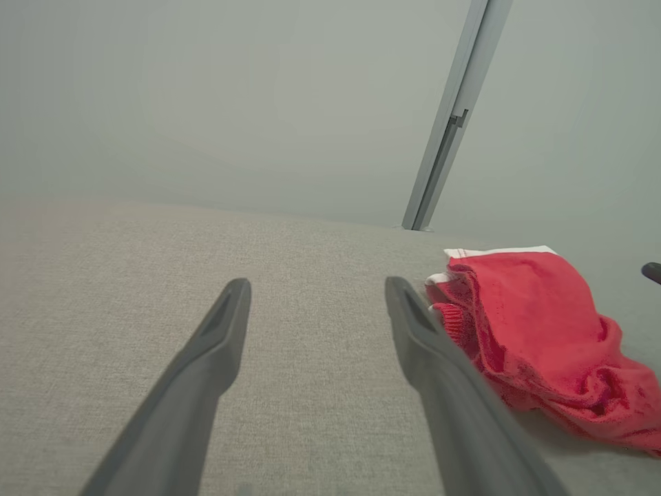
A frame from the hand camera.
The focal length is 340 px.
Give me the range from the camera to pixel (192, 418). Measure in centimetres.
6.1 centimetres

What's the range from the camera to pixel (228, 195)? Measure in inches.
26.9 inches

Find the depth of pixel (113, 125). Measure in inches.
23.4 inches

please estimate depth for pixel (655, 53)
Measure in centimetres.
65.0 centimetres

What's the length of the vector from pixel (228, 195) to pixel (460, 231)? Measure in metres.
0.529 metres

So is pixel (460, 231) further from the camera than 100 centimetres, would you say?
nope

